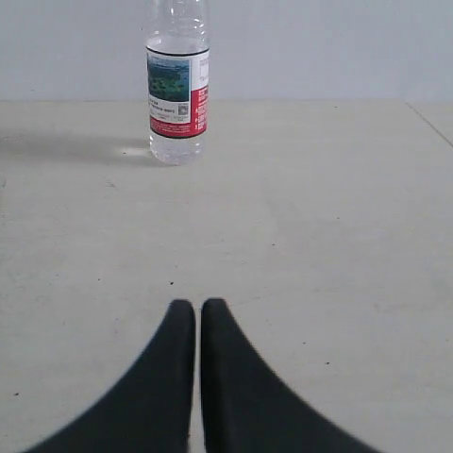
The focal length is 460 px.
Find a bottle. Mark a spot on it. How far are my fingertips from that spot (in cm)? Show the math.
Where the fingertips would meet: pixel (200, 331), depth ≈ 12.0 cm
Bottle: pixel (177, 33), depth ≈ 44.7 cm
Ahead = object depth - fingertip depth = 44.7 - 12.0 = 32.7 cm
Right of the fingertips ≈ -2.3 cm
Down from the fingertips ≈ -19.9 cm
Distance = sqrt(ahead^2 + right^2 + down^2) = sqrt(32.7^2 + (-2.3)^2 + (-19.9)^2) = 38.3 cm
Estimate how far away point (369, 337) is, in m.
0.330
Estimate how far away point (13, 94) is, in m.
0.642
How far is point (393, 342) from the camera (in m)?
0.327
